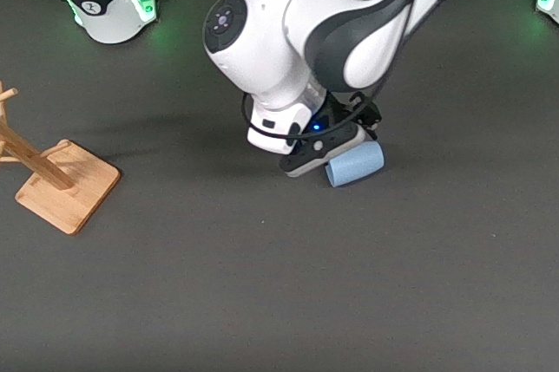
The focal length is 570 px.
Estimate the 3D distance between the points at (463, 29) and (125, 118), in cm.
75.4
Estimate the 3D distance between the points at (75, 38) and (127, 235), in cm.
49.9
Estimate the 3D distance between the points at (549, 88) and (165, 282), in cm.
86.9
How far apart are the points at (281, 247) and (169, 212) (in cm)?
23.7
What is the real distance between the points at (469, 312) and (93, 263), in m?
0.715
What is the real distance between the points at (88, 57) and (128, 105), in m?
0.164
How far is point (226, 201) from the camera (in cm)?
112.5
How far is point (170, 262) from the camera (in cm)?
108.5
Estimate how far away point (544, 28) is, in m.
1.232
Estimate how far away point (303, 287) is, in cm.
105.8
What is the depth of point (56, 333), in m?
1.041
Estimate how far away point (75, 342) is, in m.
1.034
